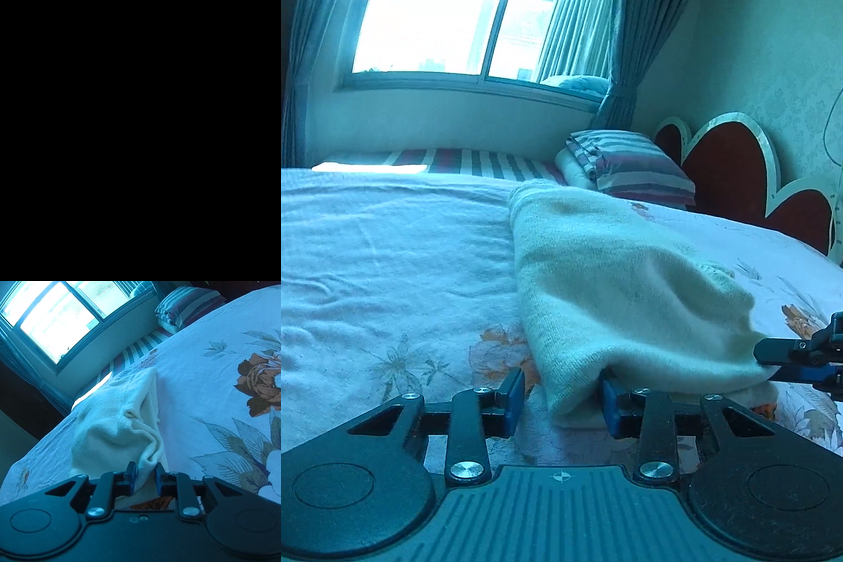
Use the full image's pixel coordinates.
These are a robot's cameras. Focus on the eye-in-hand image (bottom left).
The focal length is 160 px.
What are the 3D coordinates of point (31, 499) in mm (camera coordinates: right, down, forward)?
(-52, 35, 57)

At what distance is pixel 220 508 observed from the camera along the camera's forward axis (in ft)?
0.18

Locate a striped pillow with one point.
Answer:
(183, 305)

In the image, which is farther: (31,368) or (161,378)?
(31,368)

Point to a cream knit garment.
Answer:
[114, 419]

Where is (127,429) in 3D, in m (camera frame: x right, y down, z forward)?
(-0.013, 0.008, 0.165)

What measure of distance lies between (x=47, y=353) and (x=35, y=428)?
4.125 feet

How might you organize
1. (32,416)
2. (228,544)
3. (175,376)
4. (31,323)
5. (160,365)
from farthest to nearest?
(32,416)
(31,323)
(160,365)
(175,376)
(228,544)

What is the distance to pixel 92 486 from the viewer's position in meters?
0.09

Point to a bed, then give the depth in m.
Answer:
(202, 384), 0.231 m

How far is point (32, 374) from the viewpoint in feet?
5.41

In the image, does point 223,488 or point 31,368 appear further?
point 31,368

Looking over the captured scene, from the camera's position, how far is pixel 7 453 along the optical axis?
186.0cm

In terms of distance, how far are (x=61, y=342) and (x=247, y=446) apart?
224.8 centimetres

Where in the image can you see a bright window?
(47, 318)

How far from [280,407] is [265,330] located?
7.79 inches

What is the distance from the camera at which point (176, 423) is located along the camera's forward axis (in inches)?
8.67

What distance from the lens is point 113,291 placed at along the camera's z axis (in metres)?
2.28

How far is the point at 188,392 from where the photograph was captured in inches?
9.45

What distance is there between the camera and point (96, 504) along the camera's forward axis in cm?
6.1

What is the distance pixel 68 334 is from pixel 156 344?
119.0cm
